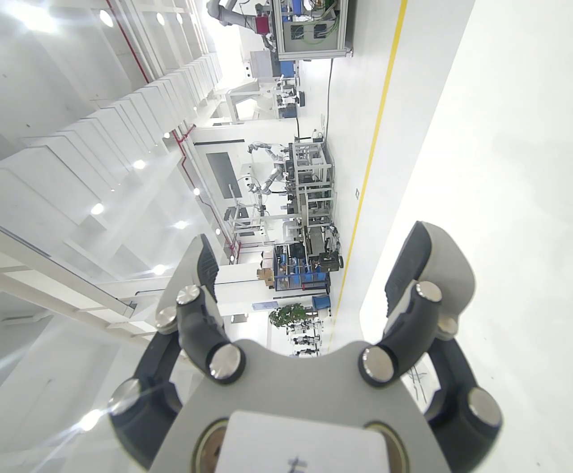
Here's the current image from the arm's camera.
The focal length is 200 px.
Operator: How far off is the spot at (x=474, y=63) from whoever took this picture?
Robot: 0.23 metres
Operator: Where along the depth axis is the spot at (x=70, y=66), counting from the camera?
Robot: 2.88 metres
Operator: Report the depth value at the spot at (x=182, y=135).
Robot: 4.81 metres
